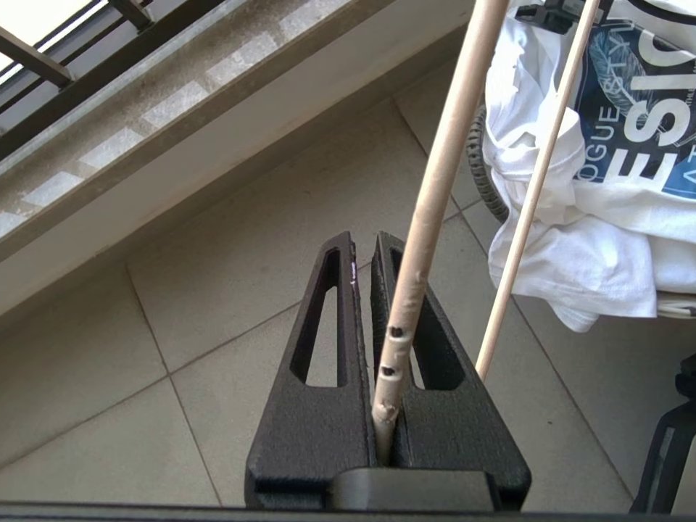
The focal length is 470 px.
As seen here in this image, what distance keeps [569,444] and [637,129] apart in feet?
1.671

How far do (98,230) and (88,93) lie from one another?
0.862 ft

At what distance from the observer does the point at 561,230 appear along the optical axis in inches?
17.56

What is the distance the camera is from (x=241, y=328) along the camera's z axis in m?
0.873

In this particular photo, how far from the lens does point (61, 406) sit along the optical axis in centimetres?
93.9

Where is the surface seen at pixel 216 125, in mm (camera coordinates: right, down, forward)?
(-192, -199, 683)

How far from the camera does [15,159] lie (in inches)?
26.33

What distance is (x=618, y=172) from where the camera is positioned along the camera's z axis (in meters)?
0.427

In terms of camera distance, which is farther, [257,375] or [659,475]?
[257,375]

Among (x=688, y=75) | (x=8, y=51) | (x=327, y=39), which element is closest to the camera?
(x=688, y=75)

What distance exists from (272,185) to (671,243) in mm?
636

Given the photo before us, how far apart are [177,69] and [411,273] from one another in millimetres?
669

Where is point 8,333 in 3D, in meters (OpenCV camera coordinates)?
(-0.732, 0.157, 0.973)

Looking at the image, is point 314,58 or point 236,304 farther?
point 236,304

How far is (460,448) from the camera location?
67mm

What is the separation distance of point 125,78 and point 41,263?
0.382 m

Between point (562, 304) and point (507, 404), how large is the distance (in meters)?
0.356

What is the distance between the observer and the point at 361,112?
84.6cm

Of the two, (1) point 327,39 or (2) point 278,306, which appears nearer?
(1) point 327,39

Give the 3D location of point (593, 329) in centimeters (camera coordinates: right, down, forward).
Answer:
(37.1, 10.4, 73.6)

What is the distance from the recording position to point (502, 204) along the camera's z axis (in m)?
0.417

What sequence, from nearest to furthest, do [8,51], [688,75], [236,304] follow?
[688,75], [8,51], [236,304]

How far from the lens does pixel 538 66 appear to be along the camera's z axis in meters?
0.440
